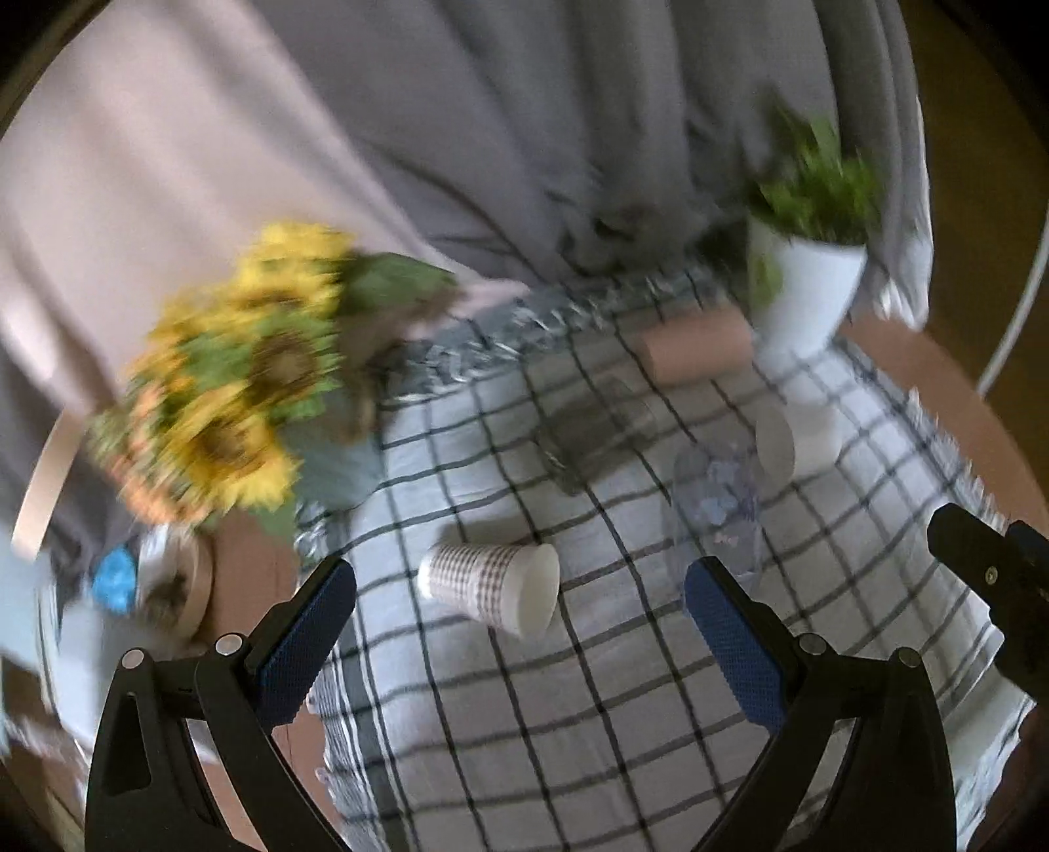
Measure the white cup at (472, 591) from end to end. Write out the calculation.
Physical size ≈ 10.8 cm
Edge pixels: (419, 591), (558, 591)
Size in pixels = 558 - 419 = 139 px
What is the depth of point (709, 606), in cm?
9.2
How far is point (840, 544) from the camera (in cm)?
26.2
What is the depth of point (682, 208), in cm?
37.6
